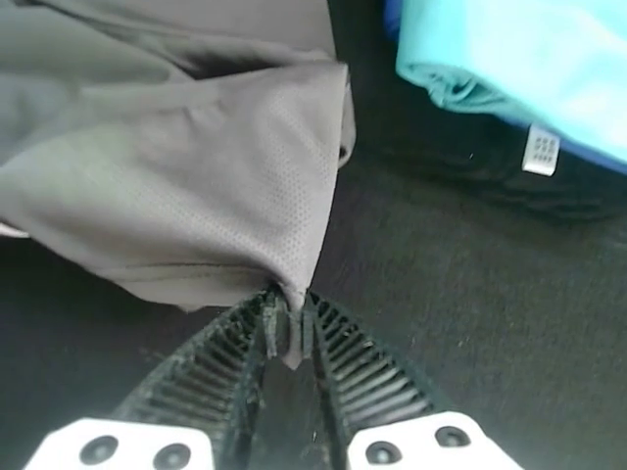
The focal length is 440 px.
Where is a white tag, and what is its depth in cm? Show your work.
Location: (541, 149)
Endpoints: (525, 147), (557, 155)
Apparent span = sqrt((557 - 525)^2 + (155 - 147)^2) = 33 px
Real span: about 1.4 cm
Depth = focal length * real span / apparent span = 440 * 1.4 / 33 = 18.7 cm
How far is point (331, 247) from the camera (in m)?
0.21
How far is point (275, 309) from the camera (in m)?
0.12
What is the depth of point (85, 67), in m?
0.17
